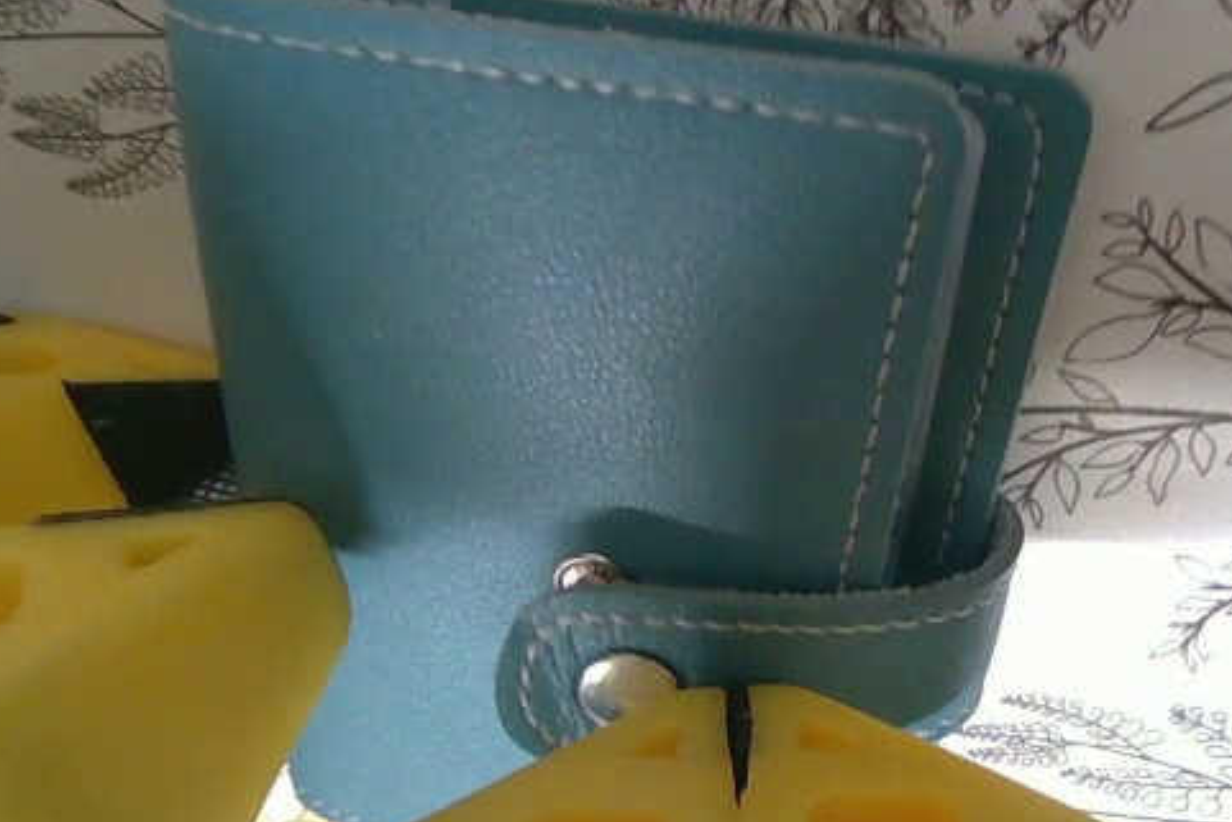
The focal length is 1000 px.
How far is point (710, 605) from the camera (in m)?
0.089
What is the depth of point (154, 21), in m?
0.104
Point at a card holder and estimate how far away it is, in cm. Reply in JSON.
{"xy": [669, 295], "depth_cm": 8.0}
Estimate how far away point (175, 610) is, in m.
0.079
